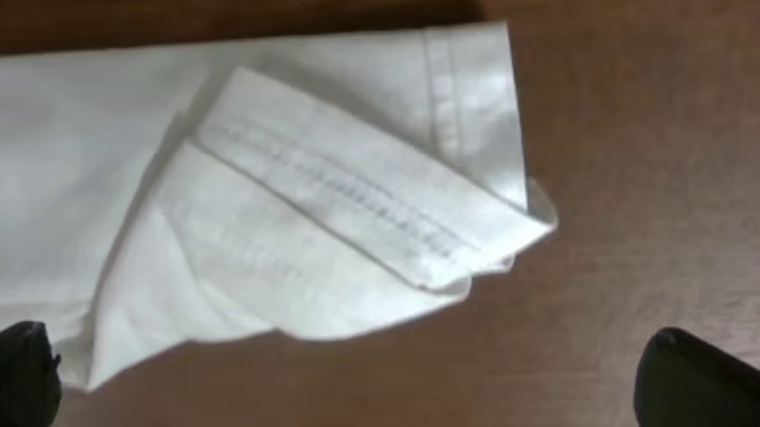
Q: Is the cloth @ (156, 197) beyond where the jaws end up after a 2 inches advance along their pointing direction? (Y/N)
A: Y
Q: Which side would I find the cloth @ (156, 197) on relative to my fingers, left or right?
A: left
